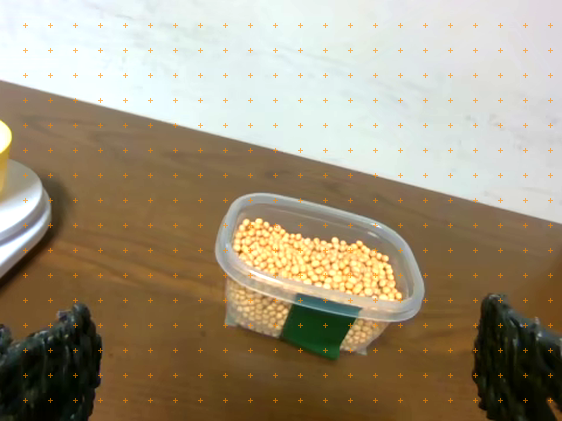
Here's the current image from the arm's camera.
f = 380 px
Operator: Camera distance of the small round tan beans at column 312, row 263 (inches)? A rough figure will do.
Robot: 12 inches
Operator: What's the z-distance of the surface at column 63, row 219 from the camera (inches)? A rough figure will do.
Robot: 14 inches
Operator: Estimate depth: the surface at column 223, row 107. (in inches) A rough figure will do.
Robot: 23 inches
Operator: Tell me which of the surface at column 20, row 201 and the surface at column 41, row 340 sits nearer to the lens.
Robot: The surface at column 41, row 340
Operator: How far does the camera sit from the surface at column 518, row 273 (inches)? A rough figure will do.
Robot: 19 inches
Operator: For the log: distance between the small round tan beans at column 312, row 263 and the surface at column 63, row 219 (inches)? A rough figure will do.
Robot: 9 inches
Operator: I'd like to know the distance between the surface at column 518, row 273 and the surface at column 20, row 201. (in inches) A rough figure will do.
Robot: 22 inches
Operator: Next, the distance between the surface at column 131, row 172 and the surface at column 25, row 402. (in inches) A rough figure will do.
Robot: 16 inches
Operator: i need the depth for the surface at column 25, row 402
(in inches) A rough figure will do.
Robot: 3 inches
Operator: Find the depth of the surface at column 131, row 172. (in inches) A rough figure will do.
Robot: 18 inches
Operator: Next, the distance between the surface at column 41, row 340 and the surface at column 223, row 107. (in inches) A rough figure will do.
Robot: 21 inches
